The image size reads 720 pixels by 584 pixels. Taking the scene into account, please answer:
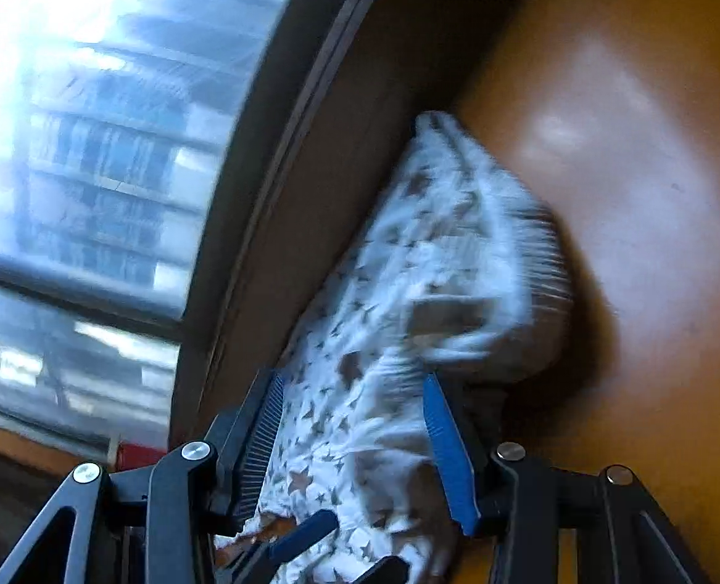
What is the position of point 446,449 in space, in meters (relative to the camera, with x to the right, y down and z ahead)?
(0.023, 0.041, 0.092)

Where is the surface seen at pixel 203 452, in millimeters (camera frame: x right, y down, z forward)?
(-34, 36, 75)

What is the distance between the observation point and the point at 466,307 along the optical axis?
146 mm

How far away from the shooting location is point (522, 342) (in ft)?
0.42

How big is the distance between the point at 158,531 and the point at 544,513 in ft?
0.23

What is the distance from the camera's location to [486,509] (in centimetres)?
6.6

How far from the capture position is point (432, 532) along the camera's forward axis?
0.465 ft

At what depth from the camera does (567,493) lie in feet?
0.22

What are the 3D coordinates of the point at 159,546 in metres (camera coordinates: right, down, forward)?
(-0.033, 0.044, 0.047)

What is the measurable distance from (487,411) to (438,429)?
55 millimetres

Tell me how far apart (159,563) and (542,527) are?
6.6 centimetres

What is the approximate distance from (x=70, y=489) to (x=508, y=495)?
0.310 feet

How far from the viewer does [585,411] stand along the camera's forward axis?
0.392 feet

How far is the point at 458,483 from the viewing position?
79mm

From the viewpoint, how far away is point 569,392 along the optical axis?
0.425ft

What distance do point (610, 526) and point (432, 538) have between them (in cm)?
11.0

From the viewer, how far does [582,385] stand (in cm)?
12.4

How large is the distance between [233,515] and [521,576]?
0.06 m
